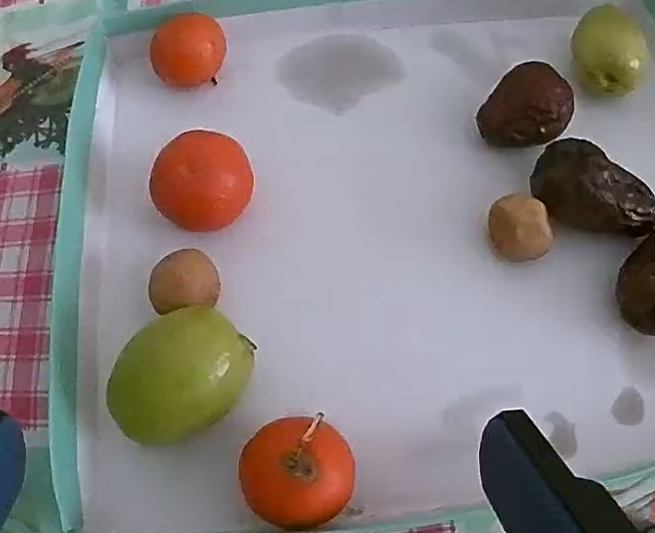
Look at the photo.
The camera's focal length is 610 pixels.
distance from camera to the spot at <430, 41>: 284 mm
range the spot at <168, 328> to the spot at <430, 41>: 190 mm
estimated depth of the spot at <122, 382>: 184 mm
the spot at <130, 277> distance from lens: 234 mm
